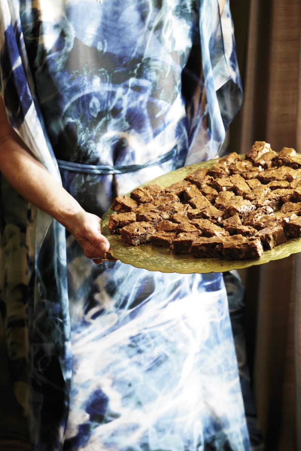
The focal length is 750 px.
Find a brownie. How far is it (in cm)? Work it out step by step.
Location: (242, 247)
Opposite edges: (223, 247), (262, 248)
Apparent size = √((262 - 223)² + (248 - 247)²) = 39 px
Real size ≈ 7.3 cm
Distance from the camera = focal length · real size / apparent size = 750 · 7.3 / 39 = 140.4 cm
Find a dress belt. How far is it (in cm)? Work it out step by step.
Location: (113, 168)
Opposite edges: (58, 167), (173, 156)
Apparent size = √((173 - 58)² + (167 - 156)²) = 116 px
Real size ≈ 26.0 cm
Distance from the camera = focal length · real size / apparent size = 750 · 26.0 / 116 = 168.1 cm
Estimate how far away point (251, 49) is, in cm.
198.3
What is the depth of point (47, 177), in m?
1.63
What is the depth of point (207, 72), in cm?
172.9
